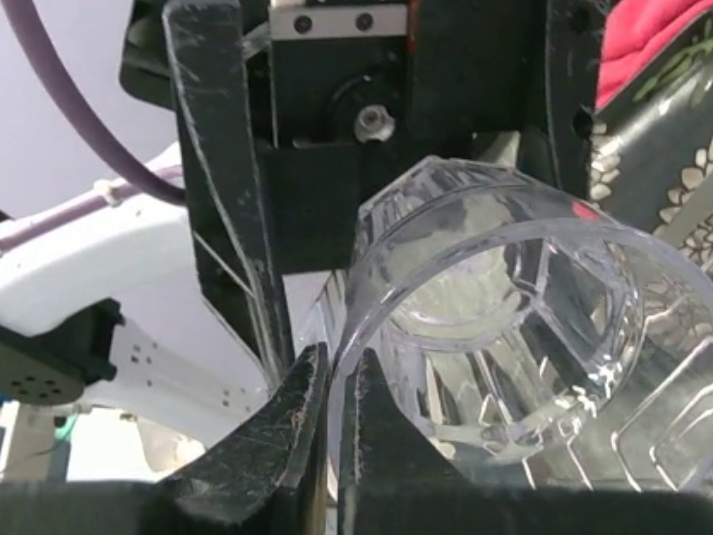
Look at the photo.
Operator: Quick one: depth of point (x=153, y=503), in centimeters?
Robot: 3.5
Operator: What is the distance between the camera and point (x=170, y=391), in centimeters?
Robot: 56.8
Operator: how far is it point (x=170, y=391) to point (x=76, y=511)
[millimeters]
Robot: 560
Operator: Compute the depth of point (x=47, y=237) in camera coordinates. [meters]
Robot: 0.410
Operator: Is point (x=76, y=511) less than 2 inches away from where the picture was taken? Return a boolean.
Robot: True
